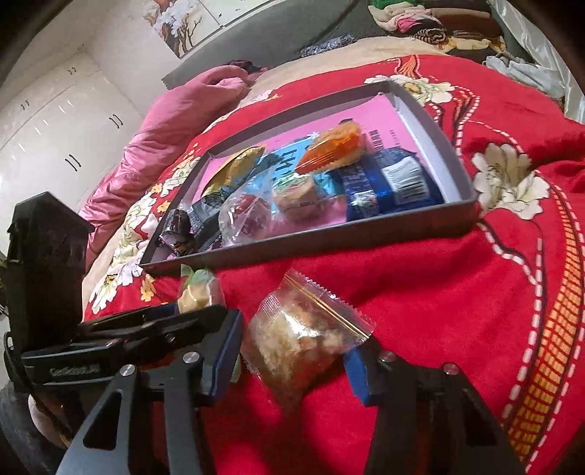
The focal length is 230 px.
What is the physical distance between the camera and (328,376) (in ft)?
0.334

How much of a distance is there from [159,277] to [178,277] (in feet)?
0.119

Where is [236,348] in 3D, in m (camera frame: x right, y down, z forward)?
(-0.025, 0.043, 0.097)

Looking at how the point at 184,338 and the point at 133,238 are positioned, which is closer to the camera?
the point at 184,338

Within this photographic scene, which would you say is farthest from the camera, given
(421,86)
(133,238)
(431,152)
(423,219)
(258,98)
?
(258,98)

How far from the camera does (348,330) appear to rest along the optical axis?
0.086m

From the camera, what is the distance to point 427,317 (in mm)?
92

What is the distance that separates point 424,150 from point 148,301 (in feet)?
1.018

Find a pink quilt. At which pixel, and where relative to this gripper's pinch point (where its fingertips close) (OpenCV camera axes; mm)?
(165,120), offset (-433, -504, 455)

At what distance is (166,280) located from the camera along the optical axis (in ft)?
0.635

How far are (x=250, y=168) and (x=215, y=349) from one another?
0.679 ft

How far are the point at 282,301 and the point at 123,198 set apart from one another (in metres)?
0.774

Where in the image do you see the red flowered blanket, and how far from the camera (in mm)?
(475,311), 77 mm

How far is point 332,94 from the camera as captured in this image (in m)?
0.228

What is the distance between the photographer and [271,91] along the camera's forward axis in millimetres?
503

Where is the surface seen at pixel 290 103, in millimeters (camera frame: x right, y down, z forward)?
(1, -300, 370)

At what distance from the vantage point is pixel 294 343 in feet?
0.307

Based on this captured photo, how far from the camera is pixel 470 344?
0.234 feet

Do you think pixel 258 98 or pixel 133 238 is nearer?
pixel 133 238
